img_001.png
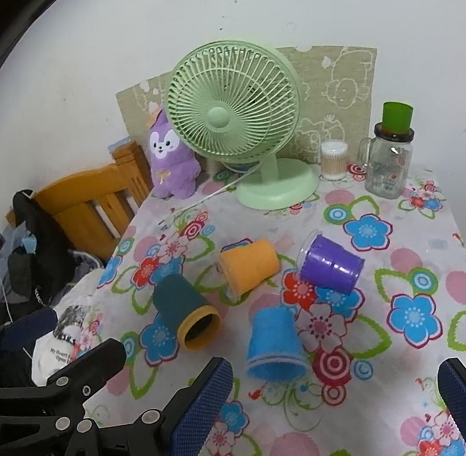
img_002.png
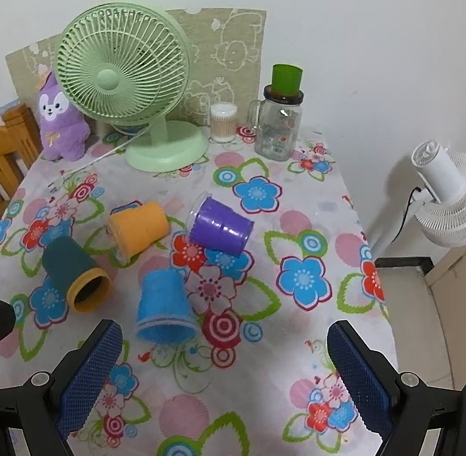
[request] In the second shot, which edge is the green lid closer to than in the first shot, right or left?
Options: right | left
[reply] left
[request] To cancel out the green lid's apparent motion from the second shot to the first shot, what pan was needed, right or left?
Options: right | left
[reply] right
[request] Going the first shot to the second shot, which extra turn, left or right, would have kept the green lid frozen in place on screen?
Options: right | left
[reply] left
